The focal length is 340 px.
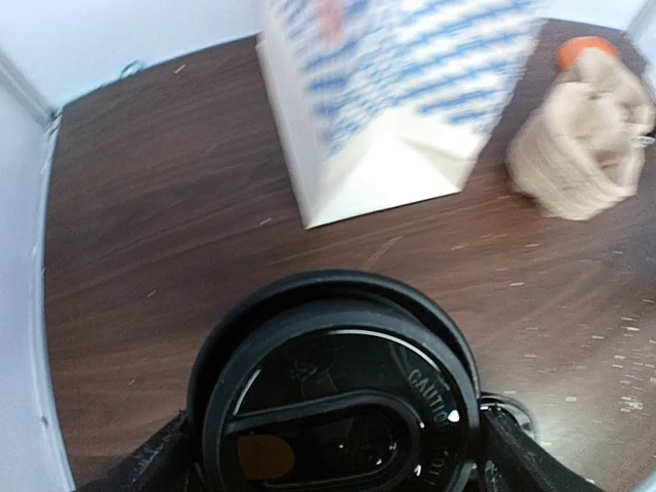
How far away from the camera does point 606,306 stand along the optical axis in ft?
0.968

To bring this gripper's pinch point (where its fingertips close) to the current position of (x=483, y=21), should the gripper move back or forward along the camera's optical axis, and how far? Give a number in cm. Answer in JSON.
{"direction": "forward", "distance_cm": 5.8}

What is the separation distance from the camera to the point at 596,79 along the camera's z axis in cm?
25.8

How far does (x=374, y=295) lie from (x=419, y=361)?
0.071 feet

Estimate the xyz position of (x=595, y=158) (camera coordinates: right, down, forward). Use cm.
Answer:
(25.6, -9.7, 26.8)

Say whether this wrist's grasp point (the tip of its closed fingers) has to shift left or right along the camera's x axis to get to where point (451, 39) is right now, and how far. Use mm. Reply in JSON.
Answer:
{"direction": "right", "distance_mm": 68}

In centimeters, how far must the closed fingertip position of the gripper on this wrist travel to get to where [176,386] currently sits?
23.6

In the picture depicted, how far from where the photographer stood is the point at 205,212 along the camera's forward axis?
31.9cm

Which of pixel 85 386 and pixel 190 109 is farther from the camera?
pixel 190 109

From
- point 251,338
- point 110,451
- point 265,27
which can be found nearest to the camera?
point 251,338

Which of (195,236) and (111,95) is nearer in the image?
(195,236)

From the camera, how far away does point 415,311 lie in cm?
9.2

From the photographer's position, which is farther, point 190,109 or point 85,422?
point 190,109

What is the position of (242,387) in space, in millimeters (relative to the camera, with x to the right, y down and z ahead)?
(-22, 31, 75)

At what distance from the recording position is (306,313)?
0.263 feet

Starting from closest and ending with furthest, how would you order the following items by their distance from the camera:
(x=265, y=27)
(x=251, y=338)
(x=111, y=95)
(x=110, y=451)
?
(x=251, y=338), (x=110, y=451), (x=265, y=27), (x=111, y=95)

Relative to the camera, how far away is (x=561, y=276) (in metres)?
0.305

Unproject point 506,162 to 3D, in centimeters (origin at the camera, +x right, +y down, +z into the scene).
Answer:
(18.8, -10.4, 34.4)

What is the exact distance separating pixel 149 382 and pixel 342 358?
27.3 centimetres

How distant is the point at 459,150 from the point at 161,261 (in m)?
0.286

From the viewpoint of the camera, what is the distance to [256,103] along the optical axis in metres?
0.361

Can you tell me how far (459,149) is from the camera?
0.833ft

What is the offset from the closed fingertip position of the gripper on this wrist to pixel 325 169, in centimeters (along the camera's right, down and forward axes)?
(-0.9, -11.1, 13.5)

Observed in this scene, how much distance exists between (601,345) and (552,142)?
0.219 metres

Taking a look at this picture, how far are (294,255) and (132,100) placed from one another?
1.031 feet

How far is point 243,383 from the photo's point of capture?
0.074 meters

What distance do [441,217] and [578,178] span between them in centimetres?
13.6
